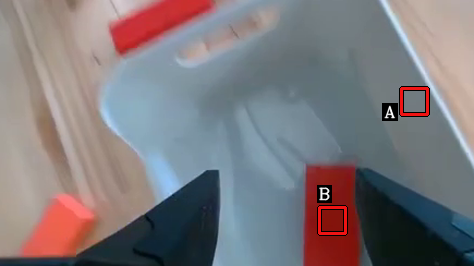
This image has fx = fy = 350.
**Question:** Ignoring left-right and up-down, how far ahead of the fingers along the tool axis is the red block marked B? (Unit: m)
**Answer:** Approximately 0.072 metres.

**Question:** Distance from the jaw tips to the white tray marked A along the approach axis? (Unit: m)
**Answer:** 0.060 metres in the pointing direction.

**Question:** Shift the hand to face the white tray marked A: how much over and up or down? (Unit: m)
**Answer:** Translate 0.062 metres right and 0.008 metres up.

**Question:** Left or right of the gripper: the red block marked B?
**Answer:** My answer: right.

